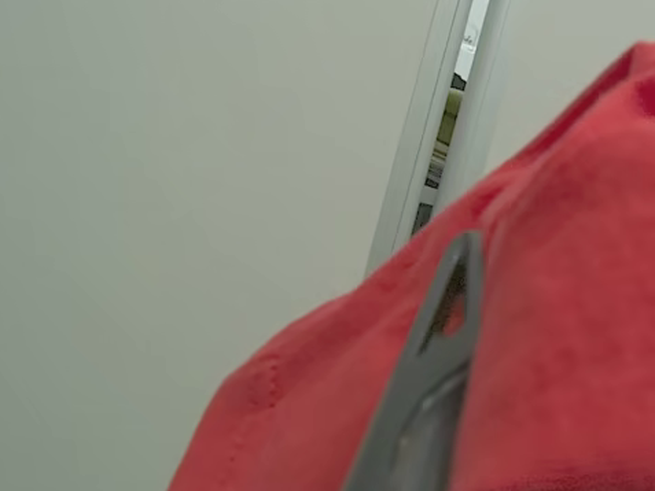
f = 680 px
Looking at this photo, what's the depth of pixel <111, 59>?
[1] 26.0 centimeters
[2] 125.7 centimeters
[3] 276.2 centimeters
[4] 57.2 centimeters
[4]
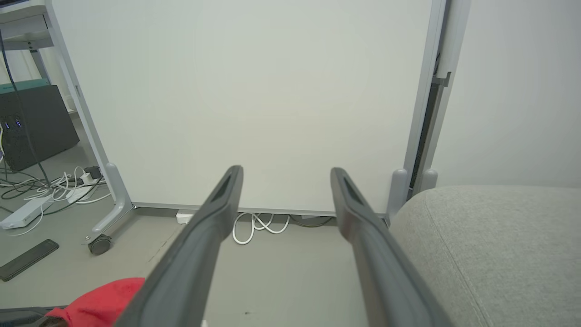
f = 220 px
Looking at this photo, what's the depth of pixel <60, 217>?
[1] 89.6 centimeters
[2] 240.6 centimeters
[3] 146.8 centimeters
[1]
